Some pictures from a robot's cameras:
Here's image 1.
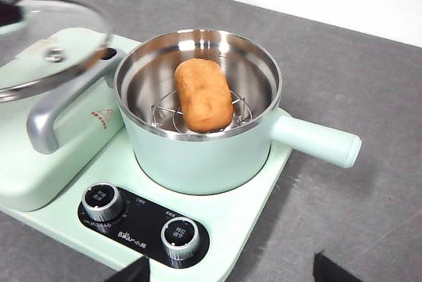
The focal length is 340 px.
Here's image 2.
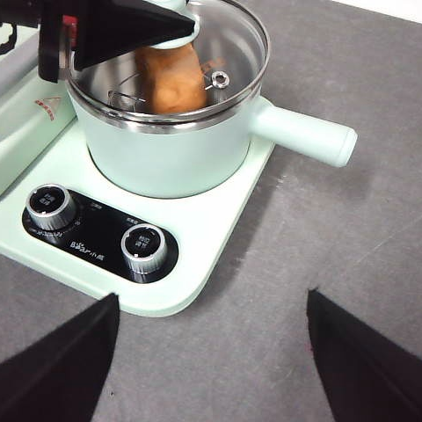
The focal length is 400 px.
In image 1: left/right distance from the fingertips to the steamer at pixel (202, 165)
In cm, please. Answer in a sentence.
The lateral move that lines the hand up with the steamer at pixel (202, 165) is 2.7cm to the left.
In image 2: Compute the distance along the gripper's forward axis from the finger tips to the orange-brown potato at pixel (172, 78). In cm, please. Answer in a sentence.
Moving straight along its axis, the tool tip reaches the level of the orange-brown potato at pixel (172, 78) after 21.9cm.
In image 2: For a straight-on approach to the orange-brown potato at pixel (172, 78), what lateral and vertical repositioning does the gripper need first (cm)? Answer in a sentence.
To center the orange-brown potato at pixel (172, 78) on the tool axis, the gripper moves 3.1cm to the left and 5.6cm up.
